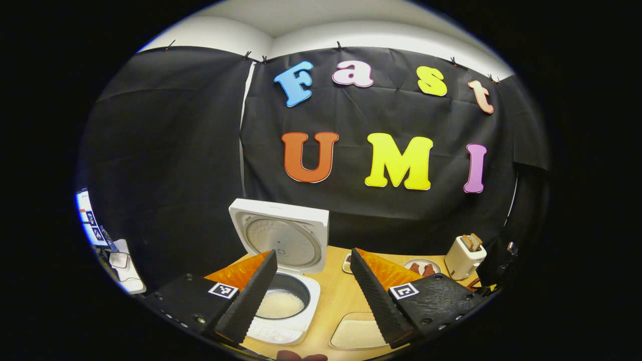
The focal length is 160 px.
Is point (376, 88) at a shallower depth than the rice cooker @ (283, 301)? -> no
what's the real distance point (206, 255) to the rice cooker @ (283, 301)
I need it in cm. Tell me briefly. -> Measured in 3D, the distance from point (206, 255) to the rice cooker @ (283, 301) is 66.2 cm.
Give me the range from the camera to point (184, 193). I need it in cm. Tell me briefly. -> The camera is separated from point (184, 193) by 59.5 cm.
